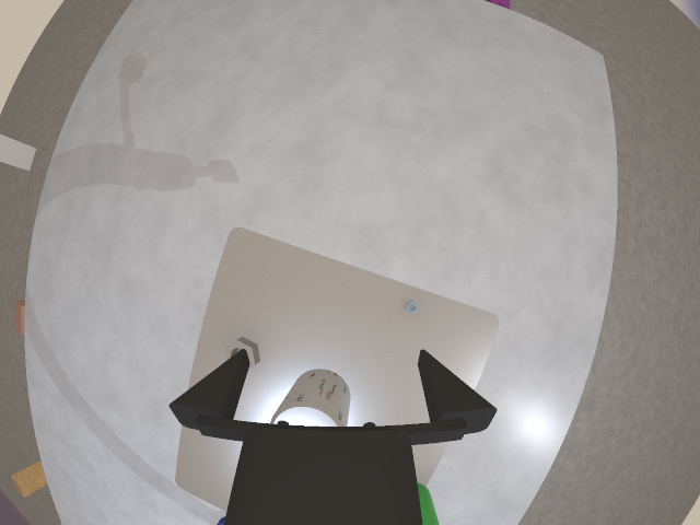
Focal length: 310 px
[INFO] the can vs the nut located at 246,345 gripper proximity: can
[INFO] fingertip-nearest of the spot at 115,224, the nut located at 411,310: nut located at 411,310
[INFO] remaining stroke from fingertips to the spot at 428,498 (centimeters): 2.0
